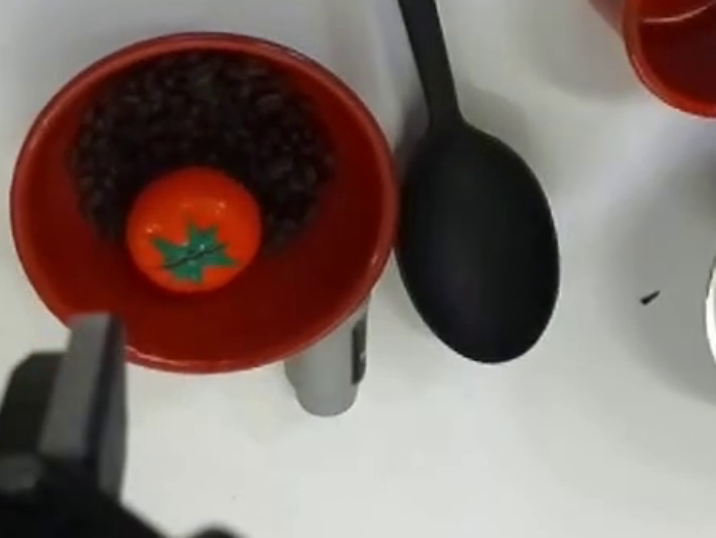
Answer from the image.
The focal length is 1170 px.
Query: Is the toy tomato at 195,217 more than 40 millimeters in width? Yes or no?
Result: yes
